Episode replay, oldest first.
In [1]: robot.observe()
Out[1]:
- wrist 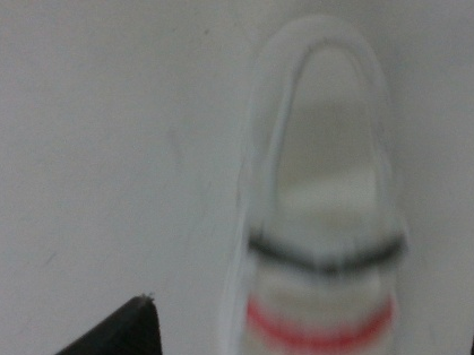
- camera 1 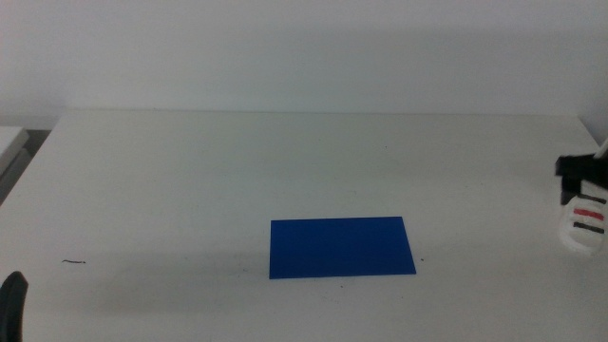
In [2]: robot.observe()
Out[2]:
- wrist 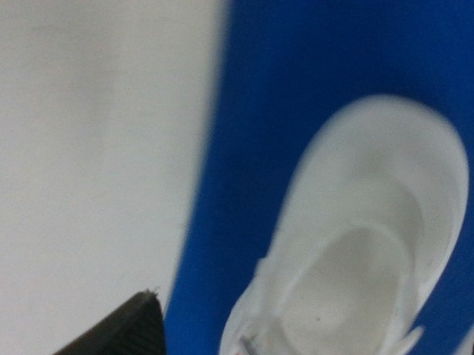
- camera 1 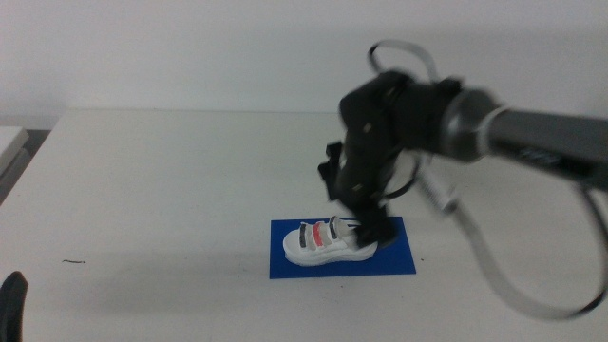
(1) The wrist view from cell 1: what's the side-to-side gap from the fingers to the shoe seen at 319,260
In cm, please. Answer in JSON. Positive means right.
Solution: {"right_cm": 0.4}
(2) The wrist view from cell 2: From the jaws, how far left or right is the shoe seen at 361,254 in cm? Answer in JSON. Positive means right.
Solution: {"right_cm": 1.8}
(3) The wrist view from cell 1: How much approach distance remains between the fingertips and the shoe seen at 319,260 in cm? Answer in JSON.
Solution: {"answer_cm": 4.2}
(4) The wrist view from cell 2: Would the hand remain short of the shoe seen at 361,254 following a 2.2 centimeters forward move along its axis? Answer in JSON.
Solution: {"answer": true}
